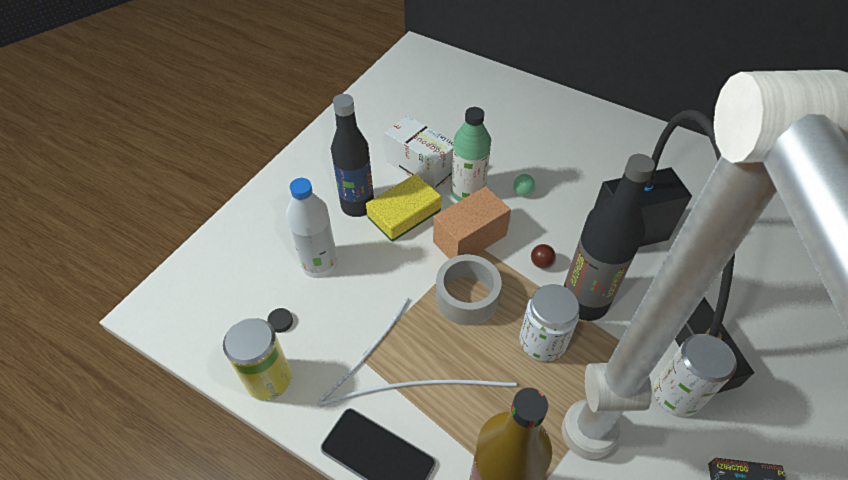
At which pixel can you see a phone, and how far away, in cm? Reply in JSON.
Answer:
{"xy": [374, 450], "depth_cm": 77.4}

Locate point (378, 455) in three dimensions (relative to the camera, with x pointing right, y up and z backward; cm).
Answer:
(-5.9, -28.1, -77.0)

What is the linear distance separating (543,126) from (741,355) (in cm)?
55.9

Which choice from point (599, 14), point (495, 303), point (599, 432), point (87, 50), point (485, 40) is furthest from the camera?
point (87, 50)

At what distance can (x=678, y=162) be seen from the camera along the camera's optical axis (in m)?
1.10

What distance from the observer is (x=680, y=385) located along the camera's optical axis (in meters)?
0.75

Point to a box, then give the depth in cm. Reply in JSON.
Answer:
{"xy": [471, 224], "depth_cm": 92.3}

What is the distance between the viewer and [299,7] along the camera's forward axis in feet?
8.82

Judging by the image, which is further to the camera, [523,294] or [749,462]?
[523,294]

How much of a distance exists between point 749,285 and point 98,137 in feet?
7.08

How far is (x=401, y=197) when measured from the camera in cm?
100.1

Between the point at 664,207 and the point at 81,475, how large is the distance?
1.46 m

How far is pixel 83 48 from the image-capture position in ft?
8.21

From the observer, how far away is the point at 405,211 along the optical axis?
0.98 metres

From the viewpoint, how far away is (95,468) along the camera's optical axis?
145.5 cm

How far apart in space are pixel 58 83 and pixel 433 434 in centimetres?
232.8

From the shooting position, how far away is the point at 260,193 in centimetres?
105.8

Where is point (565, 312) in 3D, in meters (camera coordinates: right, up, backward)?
(0.188, -0.096, -0.782)

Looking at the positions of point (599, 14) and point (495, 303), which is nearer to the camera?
point (495, 303)
